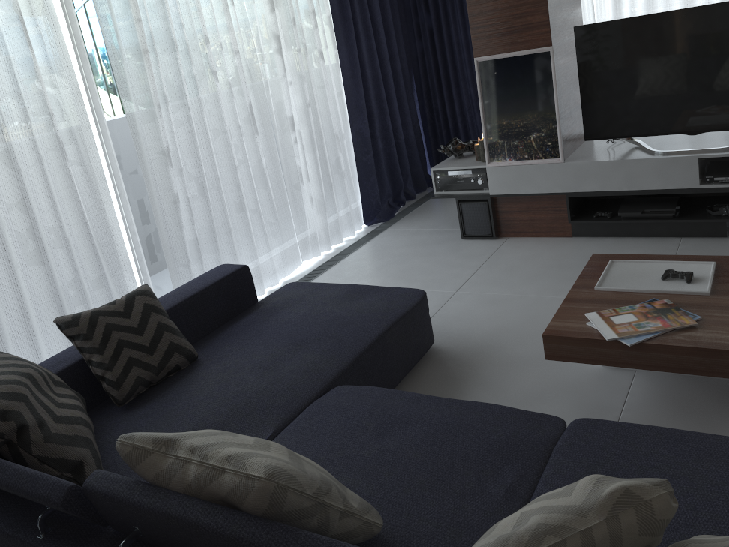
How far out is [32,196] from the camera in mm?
3021

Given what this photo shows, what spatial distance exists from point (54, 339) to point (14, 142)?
925 millimetres

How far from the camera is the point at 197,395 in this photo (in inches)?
95.6

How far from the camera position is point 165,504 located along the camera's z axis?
1.43 meters

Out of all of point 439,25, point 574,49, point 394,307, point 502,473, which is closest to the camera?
point 502,473

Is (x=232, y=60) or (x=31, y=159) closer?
(x=31, y=159)

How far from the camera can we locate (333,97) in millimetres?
4860

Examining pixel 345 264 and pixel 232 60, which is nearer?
pixel 232 60

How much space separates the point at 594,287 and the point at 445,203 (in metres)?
2.98

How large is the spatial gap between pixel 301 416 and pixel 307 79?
299 cm

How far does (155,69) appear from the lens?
136 inches

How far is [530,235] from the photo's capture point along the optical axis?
14.3 ft

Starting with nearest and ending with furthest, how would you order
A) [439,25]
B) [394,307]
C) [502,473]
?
[502,473]
[394,307]
[439,25]

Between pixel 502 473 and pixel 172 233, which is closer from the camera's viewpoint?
pixel 502 473

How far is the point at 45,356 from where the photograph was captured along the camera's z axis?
10.2 feet

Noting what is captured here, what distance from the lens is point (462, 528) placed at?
1630 millimetres

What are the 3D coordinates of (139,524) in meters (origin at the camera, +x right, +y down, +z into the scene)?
(-0.49, 0.55, 1.52)

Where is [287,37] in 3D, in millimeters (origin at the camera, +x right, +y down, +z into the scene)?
(-525, -1602, 4390)

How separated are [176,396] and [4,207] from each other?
4.12ft

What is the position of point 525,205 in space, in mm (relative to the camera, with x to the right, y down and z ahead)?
(1050, -446, 4300)

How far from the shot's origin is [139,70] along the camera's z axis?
336 cm

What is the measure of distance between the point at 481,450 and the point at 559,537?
29.0 inches

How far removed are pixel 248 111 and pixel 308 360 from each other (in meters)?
2.05
